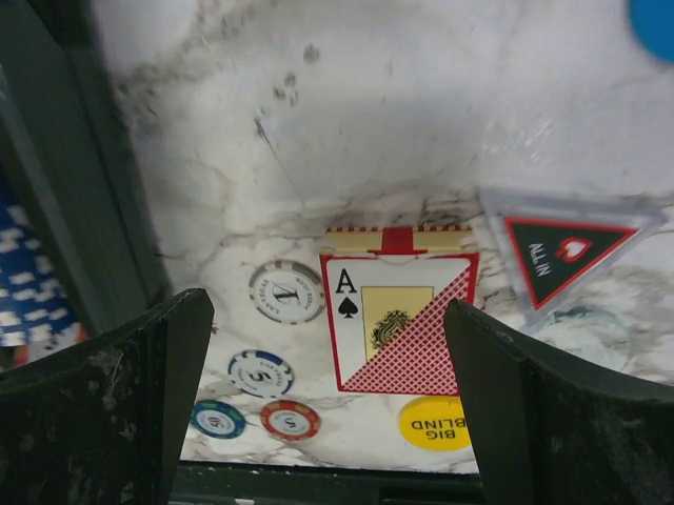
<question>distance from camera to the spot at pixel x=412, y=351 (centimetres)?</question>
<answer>approximately 20.0 centimetres</answer>
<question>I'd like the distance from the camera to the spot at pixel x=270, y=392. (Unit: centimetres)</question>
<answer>approximately 25.9 centimetres</answer>
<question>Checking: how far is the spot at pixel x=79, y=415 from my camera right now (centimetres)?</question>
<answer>approximately 7.7 centimetres</answer>
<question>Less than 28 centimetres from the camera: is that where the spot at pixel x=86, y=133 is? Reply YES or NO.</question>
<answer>YES</answer>
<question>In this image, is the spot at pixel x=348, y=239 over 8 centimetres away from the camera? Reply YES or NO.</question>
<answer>YES</answer>
